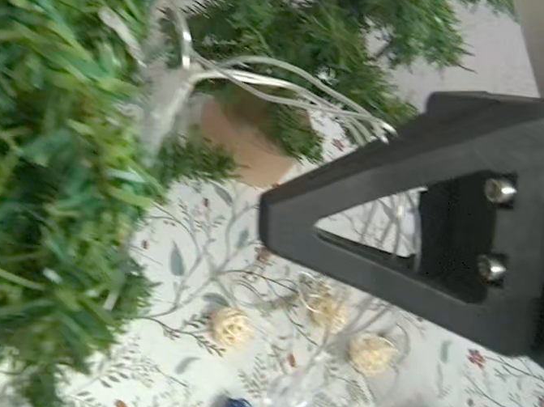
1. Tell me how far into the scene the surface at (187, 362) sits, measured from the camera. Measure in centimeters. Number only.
41.4
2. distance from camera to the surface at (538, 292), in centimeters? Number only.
16.2
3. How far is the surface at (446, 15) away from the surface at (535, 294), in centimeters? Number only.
27.8
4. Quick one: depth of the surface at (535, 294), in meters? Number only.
0.162
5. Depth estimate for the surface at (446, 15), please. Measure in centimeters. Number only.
39.6
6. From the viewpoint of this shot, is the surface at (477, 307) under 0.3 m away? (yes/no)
yes
